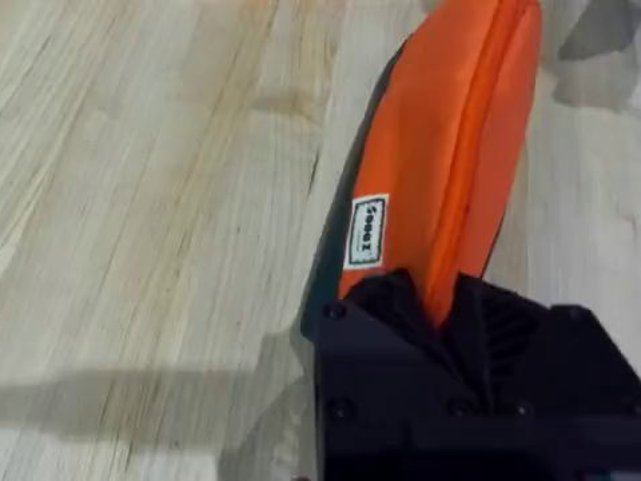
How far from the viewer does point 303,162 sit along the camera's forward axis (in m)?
0.288

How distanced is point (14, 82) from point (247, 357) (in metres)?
0.203

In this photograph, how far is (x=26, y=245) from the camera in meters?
0.239

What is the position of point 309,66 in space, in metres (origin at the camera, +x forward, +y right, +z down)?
(0.316, -0.007, -0.113)

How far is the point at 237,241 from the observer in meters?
0.262

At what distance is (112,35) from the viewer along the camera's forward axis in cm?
29.5

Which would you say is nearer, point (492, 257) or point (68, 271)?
point (68, 271)

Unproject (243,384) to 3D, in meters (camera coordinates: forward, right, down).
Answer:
(0.236, -0.038, 0.070)

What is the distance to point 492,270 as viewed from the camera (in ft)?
0.941

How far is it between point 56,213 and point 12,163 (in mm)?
38

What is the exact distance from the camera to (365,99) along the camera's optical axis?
314 mm

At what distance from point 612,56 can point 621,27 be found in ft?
0.118

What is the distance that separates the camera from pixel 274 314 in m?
0.251

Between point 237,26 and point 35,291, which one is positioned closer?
point 35,291

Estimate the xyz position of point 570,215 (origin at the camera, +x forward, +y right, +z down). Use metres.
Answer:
(0.313, 0.159, -0.016)

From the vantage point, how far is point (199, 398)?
22.9 cm

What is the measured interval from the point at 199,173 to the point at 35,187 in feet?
0.277

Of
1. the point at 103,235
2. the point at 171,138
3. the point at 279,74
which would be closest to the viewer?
the point at 103,235

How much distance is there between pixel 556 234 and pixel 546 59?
14.2cm

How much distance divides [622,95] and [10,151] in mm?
406

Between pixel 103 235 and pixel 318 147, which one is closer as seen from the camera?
pixel 103 235

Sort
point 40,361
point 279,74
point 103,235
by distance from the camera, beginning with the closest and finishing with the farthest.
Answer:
point 40,361 → point 103,235 → point 279,74

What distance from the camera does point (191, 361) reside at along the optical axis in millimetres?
235
